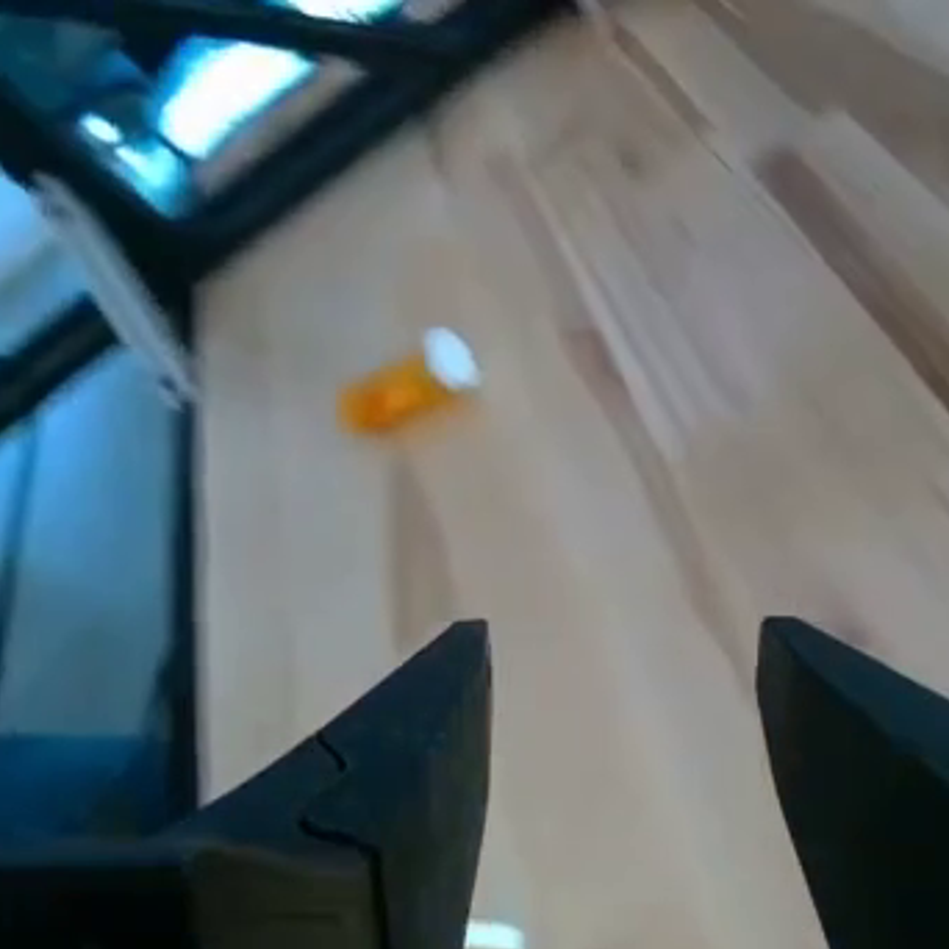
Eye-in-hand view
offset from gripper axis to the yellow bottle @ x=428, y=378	6.6 cm to the left and 3.4 cm down
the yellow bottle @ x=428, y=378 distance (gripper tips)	30.3 cm
